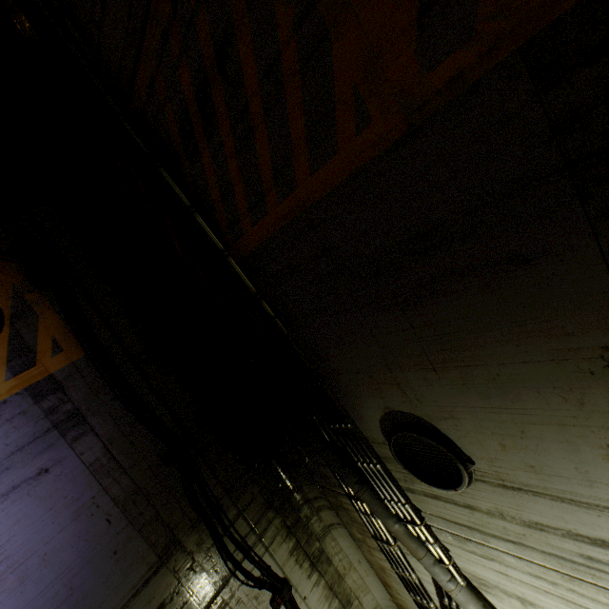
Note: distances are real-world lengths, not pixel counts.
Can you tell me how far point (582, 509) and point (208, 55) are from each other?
454cm

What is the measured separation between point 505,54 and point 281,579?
685 cm

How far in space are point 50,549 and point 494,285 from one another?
210 inches

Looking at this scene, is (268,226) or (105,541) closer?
(268,226)

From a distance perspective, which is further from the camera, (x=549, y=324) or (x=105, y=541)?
(x=105, y=541)

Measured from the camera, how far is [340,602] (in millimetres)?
5602

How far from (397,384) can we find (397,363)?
0.28 m

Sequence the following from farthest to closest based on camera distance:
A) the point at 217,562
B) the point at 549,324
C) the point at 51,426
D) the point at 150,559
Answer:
the point at 217,562 > the point at 150,559 > the point at 51,426 > the point at 549,324

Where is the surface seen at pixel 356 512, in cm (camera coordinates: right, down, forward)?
(84, 336, 492)

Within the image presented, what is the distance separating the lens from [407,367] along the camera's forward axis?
271 centimetres

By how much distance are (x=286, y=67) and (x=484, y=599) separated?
602 cm

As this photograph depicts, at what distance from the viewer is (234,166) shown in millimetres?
2840

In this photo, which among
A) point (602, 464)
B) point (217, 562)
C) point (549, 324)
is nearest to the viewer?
point (549, 324)

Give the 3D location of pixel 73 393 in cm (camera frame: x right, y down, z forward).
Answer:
(-300, 116, 396)

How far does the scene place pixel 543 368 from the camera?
77.7 inches

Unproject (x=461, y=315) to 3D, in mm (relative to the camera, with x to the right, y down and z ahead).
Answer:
(1110, 77, 2146)

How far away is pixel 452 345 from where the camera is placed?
2314mm

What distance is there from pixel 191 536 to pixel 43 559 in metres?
1.70

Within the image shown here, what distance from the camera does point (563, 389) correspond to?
1.96m

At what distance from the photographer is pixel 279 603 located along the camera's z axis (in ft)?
16.0

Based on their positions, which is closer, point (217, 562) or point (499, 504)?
point (499, 504)

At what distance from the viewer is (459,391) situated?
8.14 feet

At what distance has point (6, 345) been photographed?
368 cm
